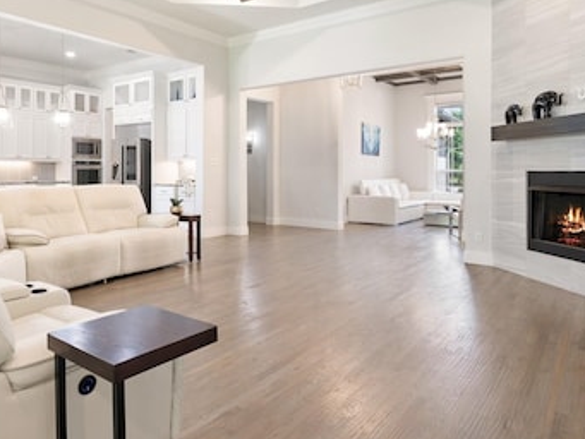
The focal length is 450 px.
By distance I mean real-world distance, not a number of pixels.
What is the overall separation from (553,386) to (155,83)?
291 inches

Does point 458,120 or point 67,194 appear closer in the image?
point 67,194

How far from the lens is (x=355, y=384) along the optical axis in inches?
101

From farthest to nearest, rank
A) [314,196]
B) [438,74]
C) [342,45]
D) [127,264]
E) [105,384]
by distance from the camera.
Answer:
[438,74], [314,196], [342,45], [127,264], [105,384]

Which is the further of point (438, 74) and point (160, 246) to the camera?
point (438, 74)

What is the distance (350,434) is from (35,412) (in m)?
1.34

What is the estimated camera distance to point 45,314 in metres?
2.03

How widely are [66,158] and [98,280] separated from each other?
547cm

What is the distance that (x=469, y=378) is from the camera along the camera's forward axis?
8.96 ft

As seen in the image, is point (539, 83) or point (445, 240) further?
point (445, 240)

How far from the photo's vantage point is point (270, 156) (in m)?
9.68

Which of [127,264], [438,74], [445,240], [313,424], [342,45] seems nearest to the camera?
[313,424]

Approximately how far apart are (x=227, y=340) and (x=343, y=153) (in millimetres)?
7269

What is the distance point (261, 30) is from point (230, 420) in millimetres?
6529

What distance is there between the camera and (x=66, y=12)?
4.98 metres

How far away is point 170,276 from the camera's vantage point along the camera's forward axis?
4.84m

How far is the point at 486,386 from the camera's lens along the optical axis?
2.64 metres

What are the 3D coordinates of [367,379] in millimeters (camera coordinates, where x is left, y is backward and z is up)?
(-398, -2647, -889)

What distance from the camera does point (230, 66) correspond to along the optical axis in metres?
7.77

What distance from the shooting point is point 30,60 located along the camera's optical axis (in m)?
8.17

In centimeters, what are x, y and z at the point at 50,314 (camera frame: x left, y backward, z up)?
(116, -203, -45)

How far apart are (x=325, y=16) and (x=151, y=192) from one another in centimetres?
442

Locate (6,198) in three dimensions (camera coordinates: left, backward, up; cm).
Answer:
(291, -417, 22)
